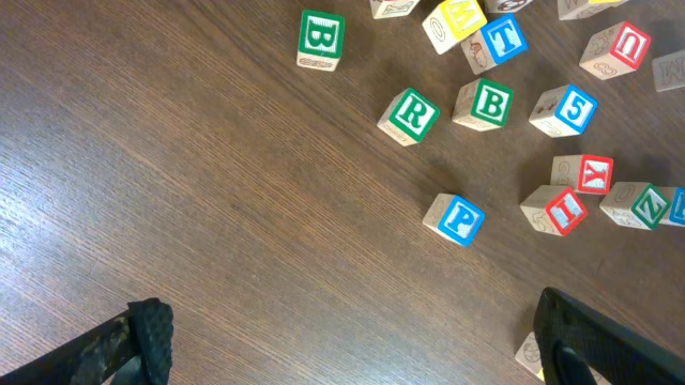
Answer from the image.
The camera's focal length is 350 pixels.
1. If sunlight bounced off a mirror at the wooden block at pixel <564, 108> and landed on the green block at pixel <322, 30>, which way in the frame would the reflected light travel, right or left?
Left.
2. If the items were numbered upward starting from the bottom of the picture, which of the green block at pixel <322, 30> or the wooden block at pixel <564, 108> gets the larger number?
The green block.
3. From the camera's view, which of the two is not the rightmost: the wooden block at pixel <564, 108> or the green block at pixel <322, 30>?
The green block.
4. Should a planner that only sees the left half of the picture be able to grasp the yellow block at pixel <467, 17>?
No.
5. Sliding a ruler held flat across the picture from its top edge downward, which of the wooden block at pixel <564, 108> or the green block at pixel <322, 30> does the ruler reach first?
The green block.
